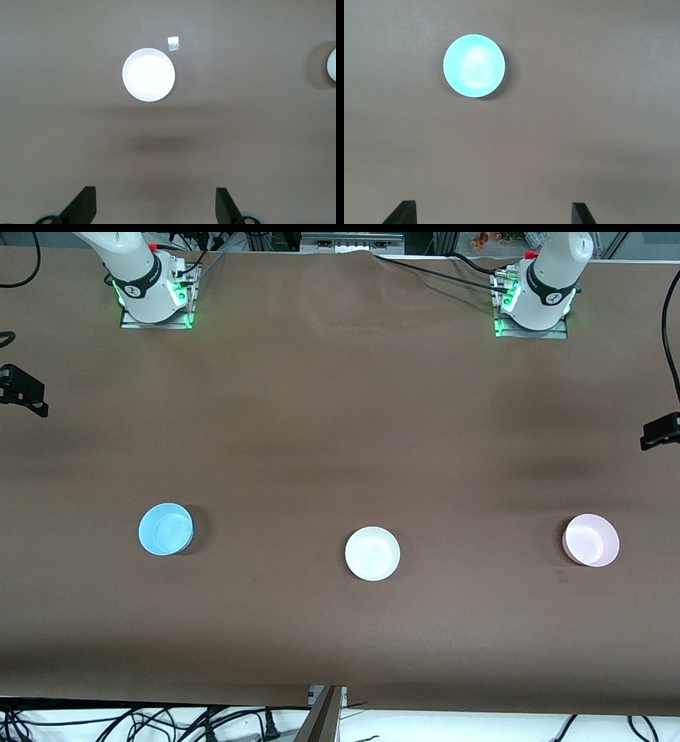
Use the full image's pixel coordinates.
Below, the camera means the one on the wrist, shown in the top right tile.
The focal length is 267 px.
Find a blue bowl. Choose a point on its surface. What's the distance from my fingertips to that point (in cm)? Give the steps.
Where the fingertips would meet: pixel (496, 208), depth: about 16.4 cm
Blue bowl: pixel (474, 66), depth: about 54.7 cm
Forward = object depth - fingertip depth = 54.7 - 16.4 = 38.3 cm
Right of the fingertips: about -7.0 cm
Down from the fingertips: about -15.3 cm
Total distance = sqrt(forward^2 + right^2 + down^2) = sqrt(38.3^2 + (-7.0)^2 + (-15.3)^2) = 41.8 cm
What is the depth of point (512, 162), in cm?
57.0
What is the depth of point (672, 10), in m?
0.524
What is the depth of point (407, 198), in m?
0.586
